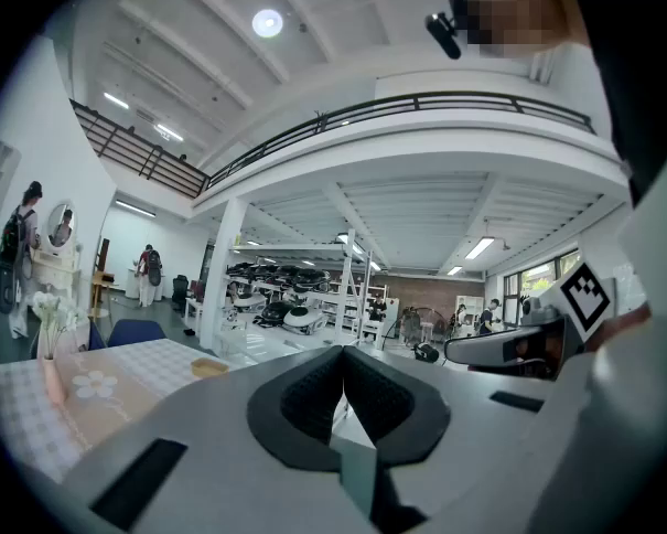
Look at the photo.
[INFO] pixel column 425, row 204 camera range (m): 2.14
[INFO] pixel column 282, row 280 camera range (m): 1.65
[INFO] pixel column 354, row 422 camera range (m): 1.43
[INFO] pixel column 342, row 422 camera range (m): 1.40
[INFO] pixel column 213, row 266 camera range (m): 2.15
